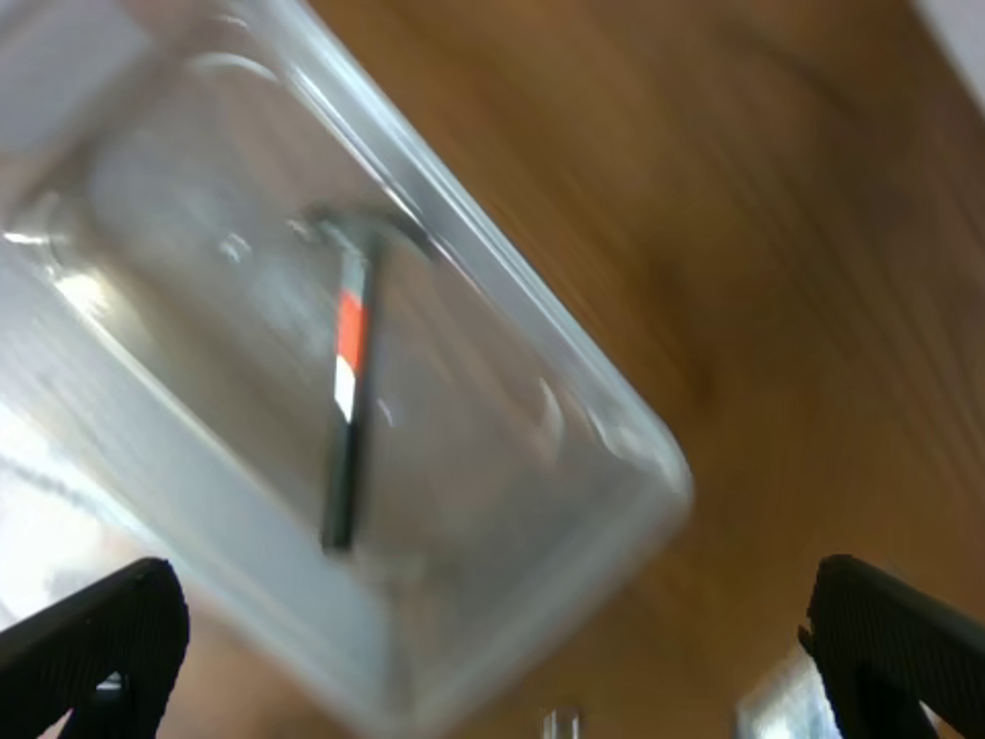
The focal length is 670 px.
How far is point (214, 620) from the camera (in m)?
0.37
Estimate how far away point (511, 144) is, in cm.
35.9
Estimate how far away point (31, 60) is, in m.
0.31
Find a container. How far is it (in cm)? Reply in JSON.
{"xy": [95, 154], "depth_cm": 32.6}
